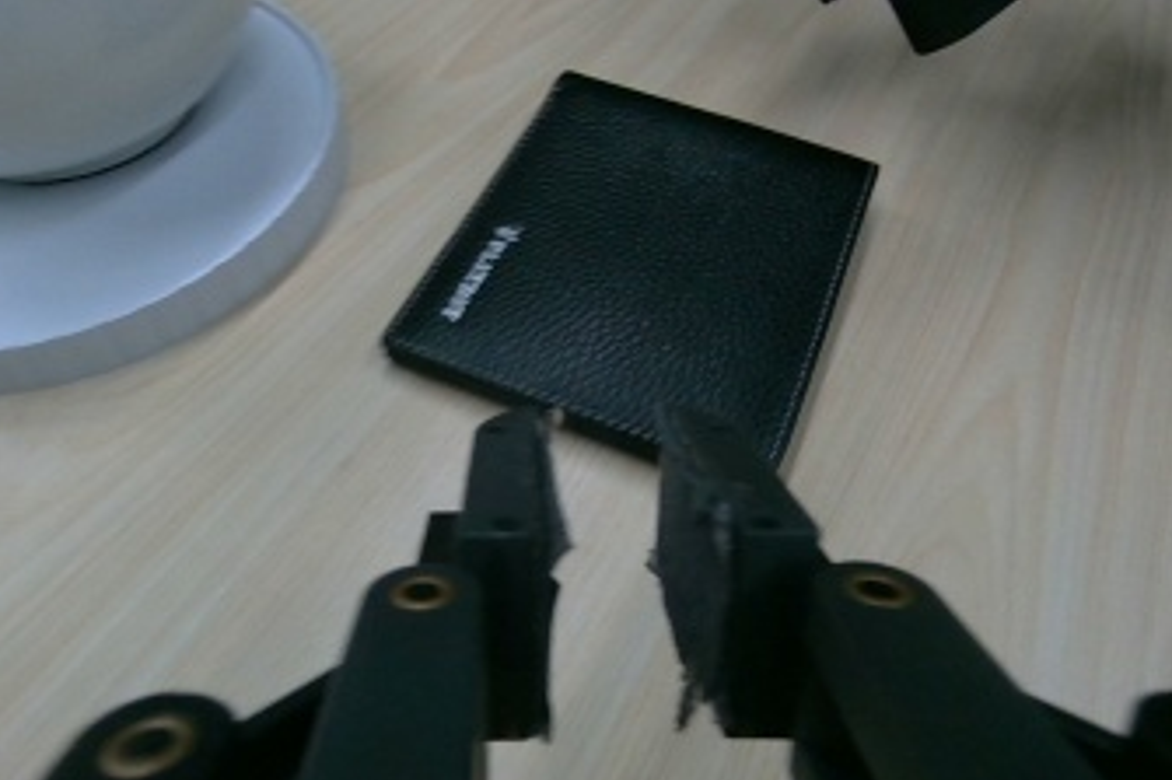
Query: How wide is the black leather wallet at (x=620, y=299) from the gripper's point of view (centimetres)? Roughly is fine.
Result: About 10 centimetres
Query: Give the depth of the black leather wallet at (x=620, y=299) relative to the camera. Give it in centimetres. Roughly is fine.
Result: About 19 centimetres
